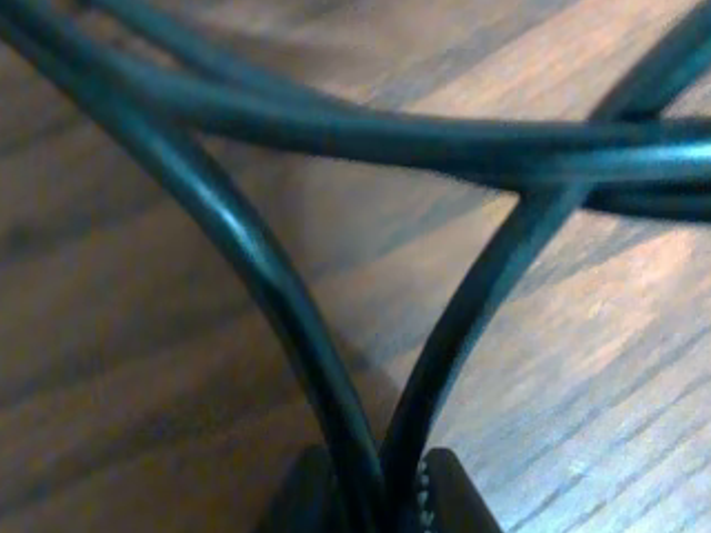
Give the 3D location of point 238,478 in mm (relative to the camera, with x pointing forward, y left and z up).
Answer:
(98, 15, -28)

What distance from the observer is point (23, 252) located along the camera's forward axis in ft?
0.314

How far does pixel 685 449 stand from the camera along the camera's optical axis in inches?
4.31

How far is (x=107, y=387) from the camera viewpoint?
0.096 m

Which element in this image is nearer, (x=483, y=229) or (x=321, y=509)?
(x=321, y=509)

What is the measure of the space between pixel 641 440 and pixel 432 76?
2.49 inches

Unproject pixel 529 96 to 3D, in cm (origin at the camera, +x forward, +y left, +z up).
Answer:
(10.9, -2.7, 2.6)

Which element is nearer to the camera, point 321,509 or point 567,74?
point 321,509

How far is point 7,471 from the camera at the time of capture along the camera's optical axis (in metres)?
0.094

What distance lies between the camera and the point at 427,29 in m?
0.107

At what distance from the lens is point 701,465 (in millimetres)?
110

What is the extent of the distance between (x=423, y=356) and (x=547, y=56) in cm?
5.1

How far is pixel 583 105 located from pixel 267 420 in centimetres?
6.7

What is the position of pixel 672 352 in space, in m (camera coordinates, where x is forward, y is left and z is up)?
(0.110, -0.049, -0.013)

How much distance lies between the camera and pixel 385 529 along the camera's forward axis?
0.302ft

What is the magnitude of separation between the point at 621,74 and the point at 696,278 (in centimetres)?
3.5

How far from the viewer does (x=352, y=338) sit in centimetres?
10.2

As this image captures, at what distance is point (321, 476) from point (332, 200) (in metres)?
0.038

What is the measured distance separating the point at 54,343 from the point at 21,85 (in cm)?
3.5

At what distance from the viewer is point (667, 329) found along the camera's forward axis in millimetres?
110
